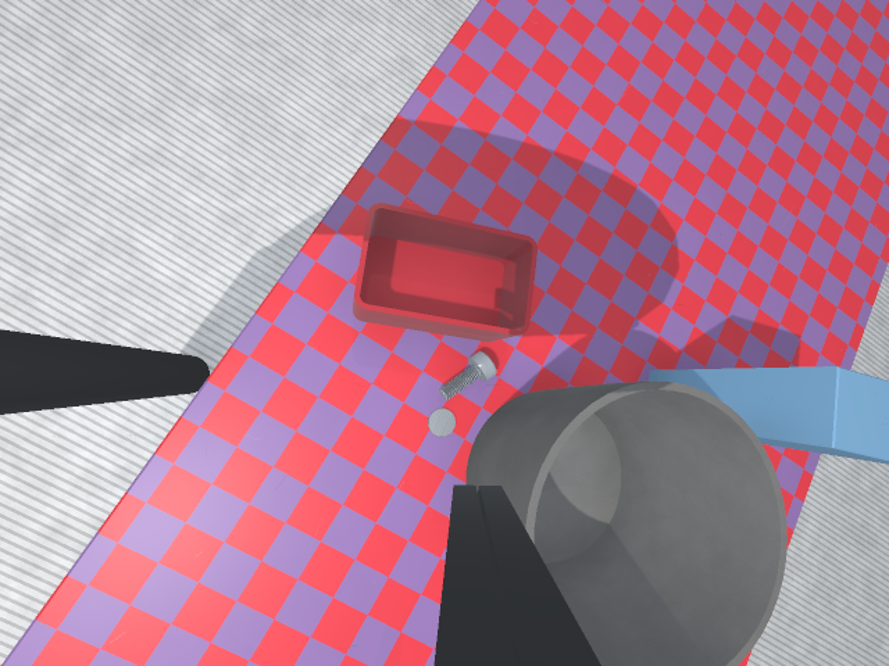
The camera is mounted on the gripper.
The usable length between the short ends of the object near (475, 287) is 12 cm.
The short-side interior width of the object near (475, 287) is 7 cm.
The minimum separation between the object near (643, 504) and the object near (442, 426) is 2 cm.
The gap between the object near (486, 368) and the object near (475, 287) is 1 cm.
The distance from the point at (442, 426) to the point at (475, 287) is 12 cm.
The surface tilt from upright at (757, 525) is 2 degrees.
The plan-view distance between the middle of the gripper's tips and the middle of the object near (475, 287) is 11 cm.
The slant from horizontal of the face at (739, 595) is 88 degrees.
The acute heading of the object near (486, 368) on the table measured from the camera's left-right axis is 35 degrees.
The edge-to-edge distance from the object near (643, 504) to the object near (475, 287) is 5 cm.
